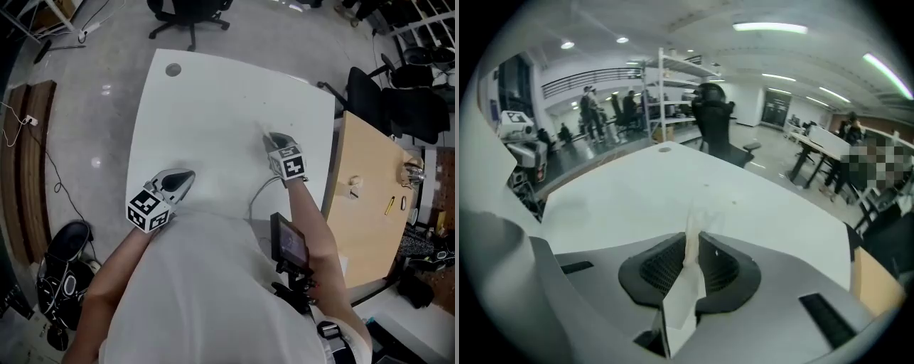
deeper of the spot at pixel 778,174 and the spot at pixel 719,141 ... the spot at pixel 778,174
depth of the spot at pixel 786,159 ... 2.18 metres
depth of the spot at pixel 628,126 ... 2.77 metres
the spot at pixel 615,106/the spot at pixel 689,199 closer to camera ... the spot at pixel 689,199
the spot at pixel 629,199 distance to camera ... 0.23 metres
